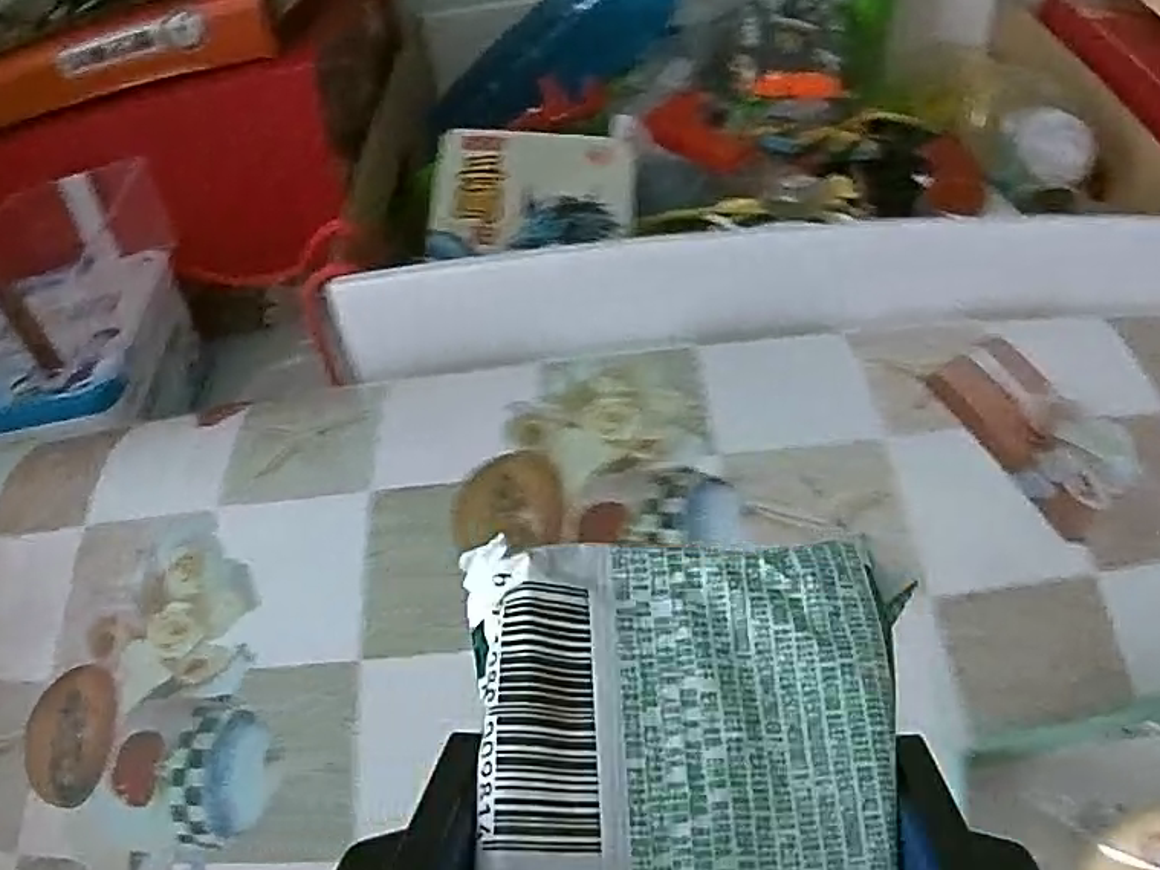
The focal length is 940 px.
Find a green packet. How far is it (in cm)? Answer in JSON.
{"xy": [685, 748], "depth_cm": 10.4}
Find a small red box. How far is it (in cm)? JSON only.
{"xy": [252, 147], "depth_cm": 41.5}
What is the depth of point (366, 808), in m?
0.26
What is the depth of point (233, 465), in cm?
33.3
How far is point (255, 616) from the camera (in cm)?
29.7
